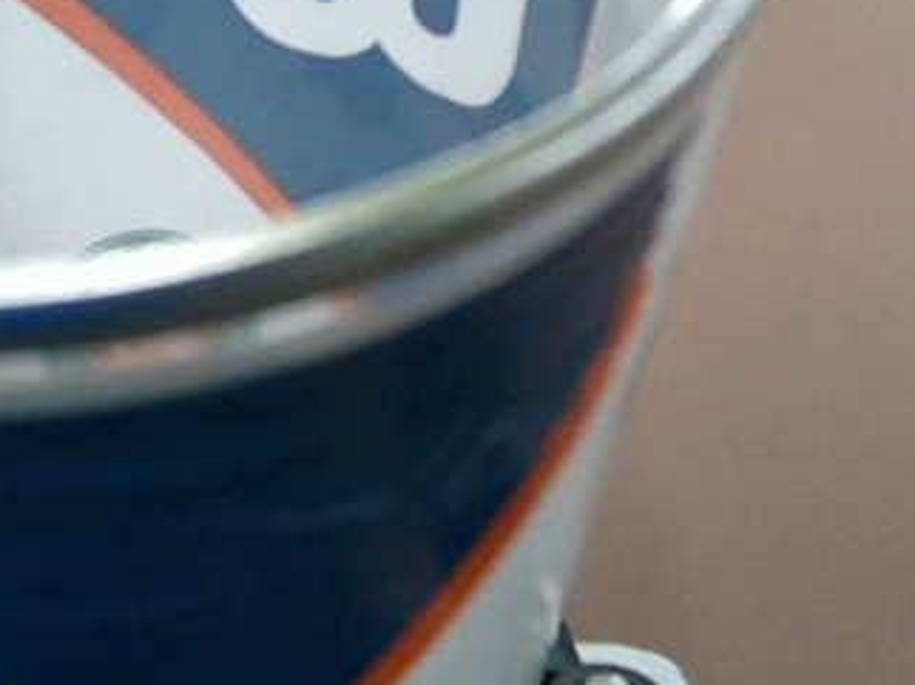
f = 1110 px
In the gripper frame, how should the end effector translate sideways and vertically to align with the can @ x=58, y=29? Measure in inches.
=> 1.0 in to the left and 3.4 in up
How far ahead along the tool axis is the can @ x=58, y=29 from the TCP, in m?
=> approximately 0.006 m
